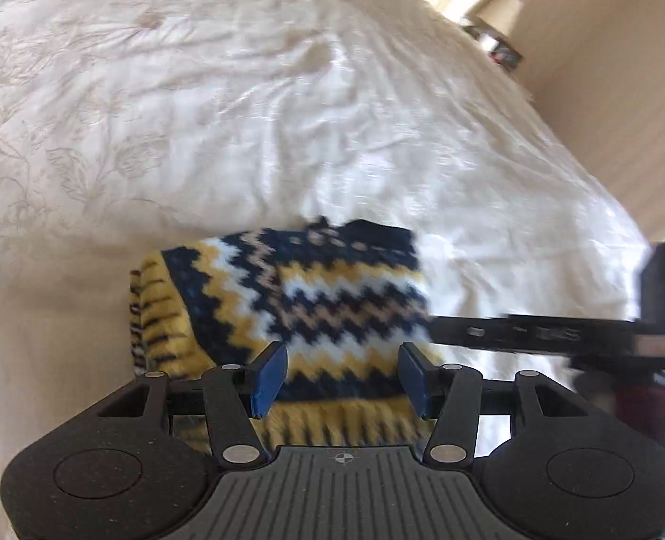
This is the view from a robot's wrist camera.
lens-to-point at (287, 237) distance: 24 centimetres.
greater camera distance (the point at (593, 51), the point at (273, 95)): The point at (593, 51).
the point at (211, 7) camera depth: 45 centimetres.
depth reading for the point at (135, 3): 37 centimetres.
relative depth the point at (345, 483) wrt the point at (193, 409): -4 centimetres.
